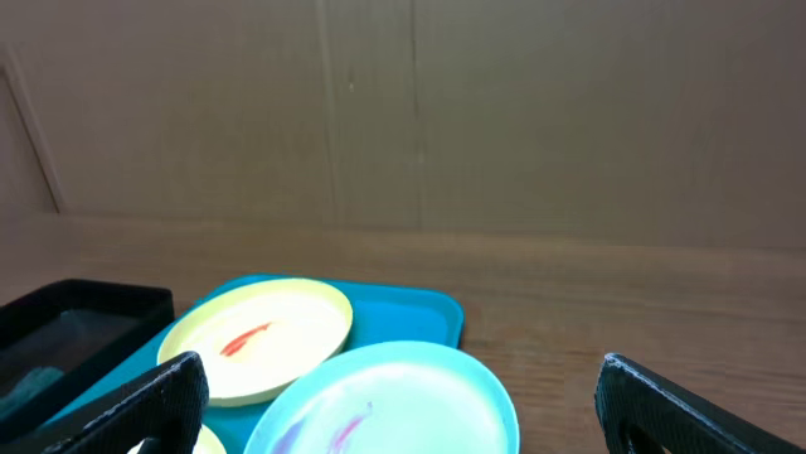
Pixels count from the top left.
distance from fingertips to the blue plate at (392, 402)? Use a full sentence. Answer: The straight-line distance between the gripper tips and the blue plate at (392, 402) is 24.9 centimetres.
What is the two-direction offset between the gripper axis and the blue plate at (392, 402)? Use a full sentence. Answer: The sideways and vertical offset from the gripper's axis to the blue plate at (392, 402) is 0.7 centimetres to the left and 18.9 centimetres down.
